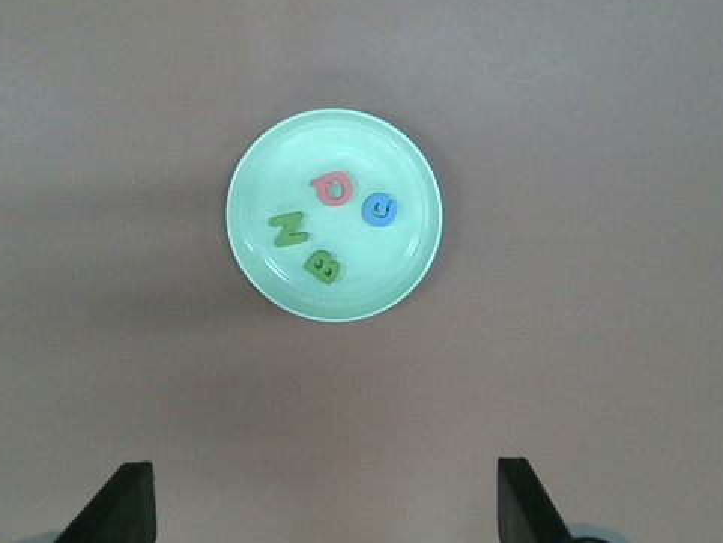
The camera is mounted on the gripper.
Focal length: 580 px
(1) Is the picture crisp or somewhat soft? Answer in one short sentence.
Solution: The picture is somewhat soft and slightly grainy.
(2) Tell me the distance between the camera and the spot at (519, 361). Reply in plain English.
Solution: The spot at (519, 361) lies at roughly 59.1 cm from the camera.
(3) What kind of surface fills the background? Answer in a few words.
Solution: A plain grayish-brown surface
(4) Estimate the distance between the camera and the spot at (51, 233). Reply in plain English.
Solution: The distance between the lens and the spot at (51, 233) is 56.5 cm.
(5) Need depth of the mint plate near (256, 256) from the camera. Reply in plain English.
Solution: The camera's distance to the mint plate near (256, 256) comes out to 55.6 cm.
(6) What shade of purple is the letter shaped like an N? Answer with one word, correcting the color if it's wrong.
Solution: Green
